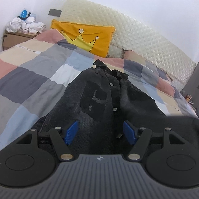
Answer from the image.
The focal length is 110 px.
What's the camera depth reading for the checked bedspread at (16,73)? Tell me briefly. Answer: Roughly 34.7 centimetres.
Give me the difference in range between pixel (70,48) and pixel (26,72), the first being farther. Answer in a sentence. Answer: I'd say 40.3 centimetres.
What depth does the camera see pixel (33,141) at? Answer in a sentence. Answer: I'd estimate 7.0 centimetres.
Estimate the distance from the camera to pixel (165,108). Answer in a sentence. Answer: The depth is 66.8 centimetres.
What depth does the camera see pixel (82,78) at? Tell me briefly. Answer: About 35.5 centimetres from the camera.
What's the range from the camera to pixel (78,37)? Tell me briefly. Answer: Roughly 91.0 centimetres.
